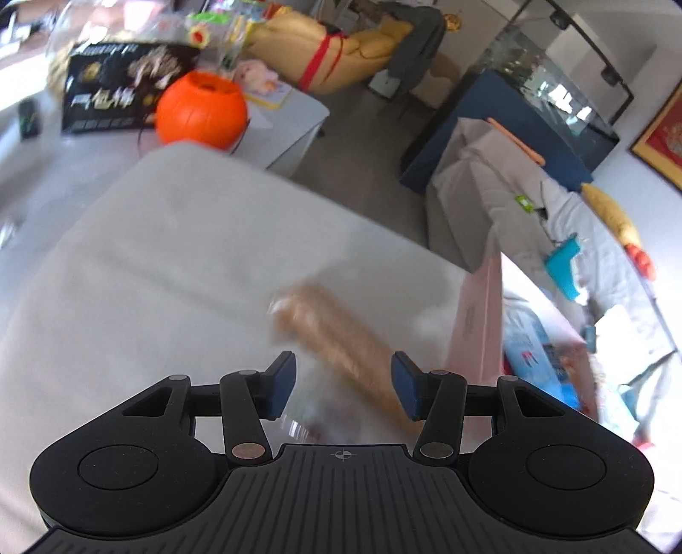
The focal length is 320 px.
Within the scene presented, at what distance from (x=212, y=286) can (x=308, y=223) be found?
124mm

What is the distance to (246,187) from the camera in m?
0.287

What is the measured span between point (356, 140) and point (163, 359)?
2.108 meters

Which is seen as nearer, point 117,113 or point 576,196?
point 117,113

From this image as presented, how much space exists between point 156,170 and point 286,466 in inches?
11.07

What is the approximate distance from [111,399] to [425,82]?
3.065 metres

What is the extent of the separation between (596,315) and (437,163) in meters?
1.212

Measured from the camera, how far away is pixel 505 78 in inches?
54.92

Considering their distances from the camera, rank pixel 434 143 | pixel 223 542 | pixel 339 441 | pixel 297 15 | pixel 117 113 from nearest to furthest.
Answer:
pixel 223 542 → pixel 339 441 → pixel 117 113 → pixel 297 15 → pixel 434 143

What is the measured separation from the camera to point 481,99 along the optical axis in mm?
1411

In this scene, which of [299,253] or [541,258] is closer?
[299,253]

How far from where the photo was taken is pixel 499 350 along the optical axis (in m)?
0.215

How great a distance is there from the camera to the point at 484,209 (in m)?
1.056

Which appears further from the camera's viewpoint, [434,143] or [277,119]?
[434,143]

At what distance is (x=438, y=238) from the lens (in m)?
1.338

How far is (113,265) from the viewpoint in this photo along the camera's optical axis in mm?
173

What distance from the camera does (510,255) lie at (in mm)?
859

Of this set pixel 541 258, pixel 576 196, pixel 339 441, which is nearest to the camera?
pixel 339 441

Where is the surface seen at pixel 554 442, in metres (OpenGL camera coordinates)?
(0.048, -0.037, -0.054)

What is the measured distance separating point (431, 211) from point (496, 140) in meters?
0.522

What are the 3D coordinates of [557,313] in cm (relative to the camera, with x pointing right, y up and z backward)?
(27.5, -4.2, -33.7)

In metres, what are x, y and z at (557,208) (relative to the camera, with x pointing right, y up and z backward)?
(1.191, 0.398, -1.435)

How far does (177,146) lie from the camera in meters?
0.278
